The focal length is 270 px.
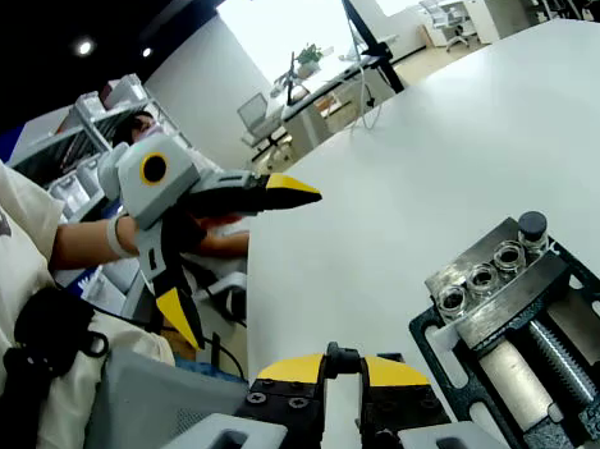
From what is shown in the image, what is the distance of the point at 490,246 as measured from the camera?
0.146 meters

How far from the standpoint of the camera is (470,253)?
0.154 metres

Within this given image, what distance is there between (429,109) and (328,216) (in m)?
0.284

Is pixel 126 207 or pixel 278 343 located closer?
pixel 126 207

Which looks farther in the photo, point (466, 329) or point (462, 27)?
point (462, 27)

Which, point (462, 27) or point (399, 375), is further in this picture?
point (462, 27)

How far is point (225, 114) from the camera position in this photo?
4.132 meters

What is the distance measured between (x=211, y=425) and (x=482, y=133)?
1.296ft

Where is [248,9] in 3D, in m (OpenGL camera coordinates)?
(-0.945, 3.352, -3.229)

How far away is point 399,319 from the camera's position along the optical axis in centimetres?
20.6

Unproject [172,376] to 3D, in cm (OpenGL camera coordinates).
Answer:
(-14.2, -15.9, -23.3)

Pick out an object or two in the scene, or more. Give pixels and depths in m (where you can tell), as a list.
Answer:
- vise [560,393]
- small dark rubber stopper [339,357]: 0.113 m

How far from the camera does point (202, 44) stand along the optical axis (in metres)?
3.506

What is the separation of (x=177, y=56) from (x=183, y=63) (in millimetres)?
183

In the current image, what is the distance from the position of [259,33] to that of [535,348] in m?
4.622

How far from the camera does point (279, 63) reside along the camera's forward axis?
372.6 cm

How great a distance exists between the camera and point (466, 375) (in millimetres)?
136

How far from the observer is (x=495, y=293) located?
123 mm
